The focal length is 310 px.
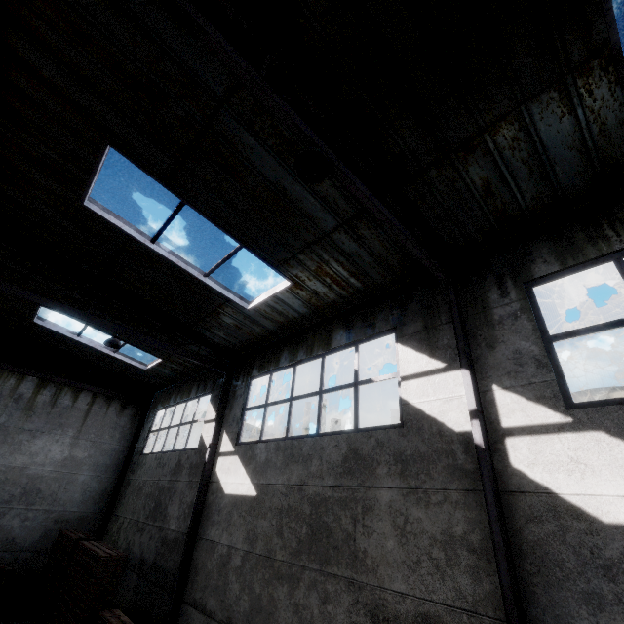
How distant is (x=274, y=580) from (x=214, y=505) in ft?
10.3

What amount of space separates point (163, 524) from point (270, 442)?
5599 mm

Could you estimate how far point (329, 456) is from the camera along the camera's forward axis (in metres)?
6.52

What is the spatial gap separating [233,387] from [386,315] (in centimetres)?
622

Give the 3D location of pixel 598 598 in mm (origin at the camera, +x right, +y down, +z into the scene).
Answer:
(2977, 2977, 3246)

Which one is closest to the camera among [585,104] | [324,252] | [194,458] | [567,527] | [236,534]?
[567,527]

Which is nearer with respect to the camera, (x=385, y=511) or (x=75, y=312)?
(x=385, y=511)

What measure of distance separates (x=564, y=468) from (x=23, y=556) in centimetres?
1745

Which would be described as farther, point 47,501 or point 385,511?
point 47,501

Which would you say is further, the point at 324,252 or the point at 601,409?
the point at 324,252

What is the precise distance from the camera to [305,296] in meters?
8.01

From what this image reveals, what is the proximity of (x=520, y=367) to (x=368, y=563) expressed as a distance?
12.9ft

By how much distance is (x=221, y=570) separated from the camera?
7352 millimetres

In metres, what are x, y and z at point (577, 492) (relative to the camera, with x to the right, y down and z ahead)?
(3.13, 2.13, 3.68)

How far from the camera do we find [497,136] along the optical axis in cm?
441

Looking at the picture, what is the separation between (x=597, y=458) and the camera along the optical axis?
3.68 metres

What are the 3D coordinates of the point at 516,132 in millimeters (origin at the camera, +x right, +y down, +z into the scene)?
(2839, -2500, 4336)

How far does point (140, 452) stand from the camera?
47.0ft

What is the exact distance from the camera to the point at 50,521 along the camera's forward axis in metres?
12.4

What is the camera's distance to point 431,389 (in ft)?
18.1

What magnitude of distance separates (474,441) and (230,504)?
6.60 metres

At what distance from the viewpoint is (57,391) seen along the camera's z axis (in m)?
13.9

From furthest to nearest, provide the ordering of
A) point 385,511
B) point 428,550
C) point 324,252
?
point 324,252 → point 385,511 → point 428,550
